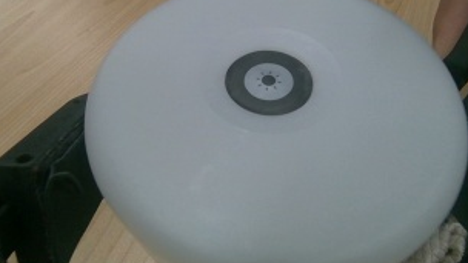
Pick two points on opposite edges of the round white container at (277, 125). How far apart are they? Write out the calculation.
Real span ~ 7.1 cm
Edges: (85, 124), (465, 124)
Apparent span = 465 - 85 = 380 px
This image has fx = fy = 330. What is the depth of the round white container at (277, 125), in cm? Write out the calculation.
Distance from the camera = focal length * real span / apparent span = 330 * 7.1 / 380 = 6.2 cm
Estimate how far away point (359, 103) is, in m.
0.062
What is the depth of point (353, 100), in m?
0.063
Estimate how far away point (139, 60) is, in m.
0.071
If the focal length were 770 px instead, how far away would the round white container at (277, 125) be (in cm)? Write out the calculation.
Distance from the camera = focal length * real span / apparent span = 770 * 7.1 / 380 = 14.4 cm
